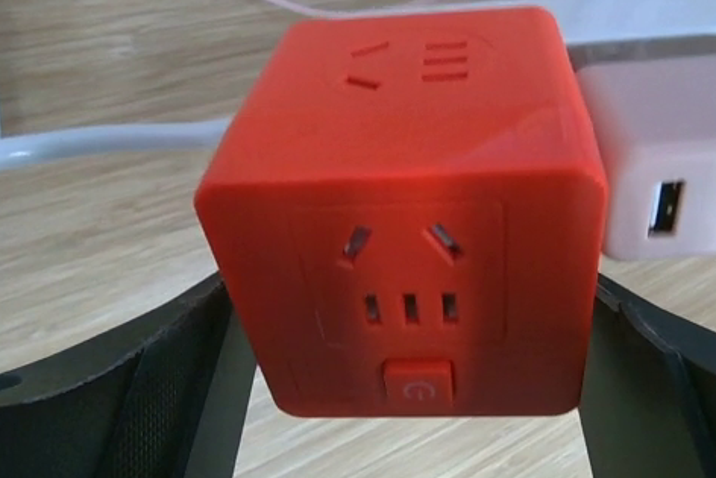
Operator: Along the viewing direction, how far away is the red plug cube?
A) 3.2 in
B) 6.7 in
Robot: A)
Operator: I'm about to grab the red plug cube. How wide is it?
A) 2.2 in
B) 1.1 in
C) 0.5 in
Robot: A)
